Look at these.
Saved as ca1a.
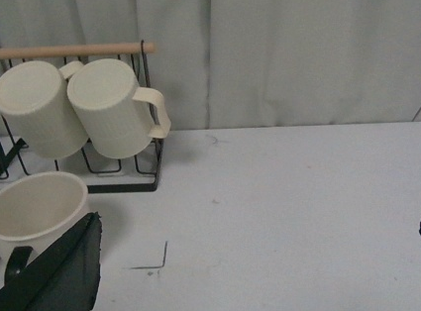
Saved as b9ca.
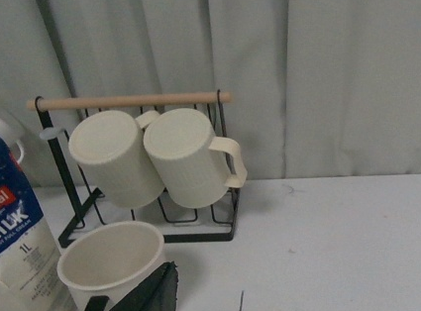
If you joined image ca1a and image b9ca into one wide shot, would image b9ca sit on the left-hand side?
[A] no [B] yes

[B] yes

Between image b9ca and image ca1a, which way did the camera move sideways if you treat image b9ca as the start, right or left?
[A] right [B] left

[A] right

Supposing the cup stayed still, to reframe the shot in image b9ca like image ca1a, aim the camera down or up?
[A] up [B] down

[B] down

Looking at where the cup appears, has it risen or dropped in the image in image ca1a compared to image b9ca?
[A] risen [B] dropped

[A] risen

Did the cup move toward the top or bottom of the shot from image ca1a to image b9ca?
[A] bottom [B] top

[A] bottom

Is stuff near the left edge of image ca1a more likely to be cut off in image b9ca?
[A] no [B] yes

[A] no

